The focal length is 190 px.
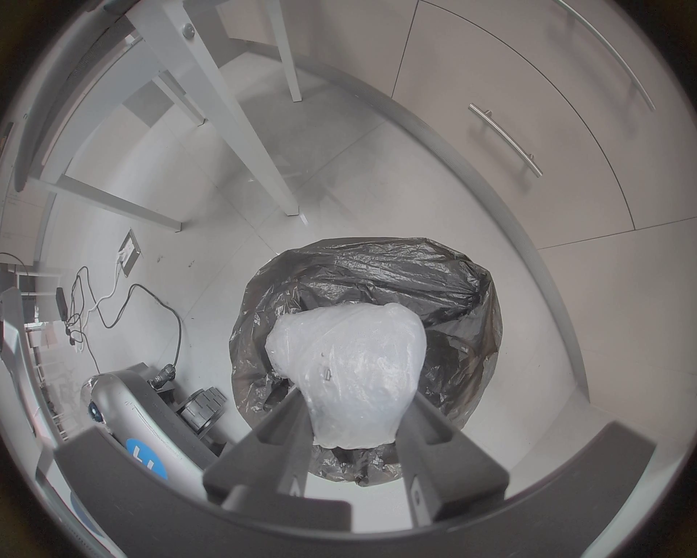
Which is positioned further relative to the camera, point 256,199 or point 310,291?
point 256,199

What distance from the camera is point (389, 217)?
0.41 m

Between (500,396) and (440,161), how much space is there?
0.69m

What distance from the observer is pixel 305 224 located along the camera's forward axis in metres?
0.40

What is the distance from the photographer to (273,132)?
0.41 m

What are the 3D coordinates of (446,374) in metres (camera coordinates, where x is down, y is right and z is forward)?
(0.085, 0.088, 0.147)

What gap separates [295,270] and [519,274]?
0.59 meters

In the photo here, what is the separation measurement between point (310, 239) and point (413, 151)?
1.159 ft

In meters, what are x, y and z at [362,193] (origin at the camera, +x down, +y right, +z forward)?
(-0.195, 0.030, 0.409)

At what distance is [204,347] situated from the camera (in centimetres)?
37.8

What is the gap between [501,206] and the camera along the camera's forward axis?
13.58 inches

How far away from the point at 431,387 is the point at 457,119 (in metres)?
0.42

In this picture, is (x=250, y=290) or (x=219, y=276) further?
(x=219, y=276)

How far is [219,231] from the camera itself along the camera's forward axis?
15.35 inches

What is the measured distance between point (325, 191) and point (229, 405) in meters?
0.58

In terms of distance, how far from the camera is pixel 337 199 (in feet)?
1.33

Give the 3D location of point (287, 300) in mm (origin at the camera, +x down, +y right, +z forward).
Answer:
(16, -47, 140)

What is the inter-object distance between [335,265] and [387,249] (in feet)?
0.14

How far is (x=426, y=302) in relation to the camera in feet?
0.41

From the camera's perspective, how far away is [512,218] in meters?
0.33

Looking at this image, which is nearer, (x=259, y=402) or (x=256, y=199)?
(x=259, y=402)
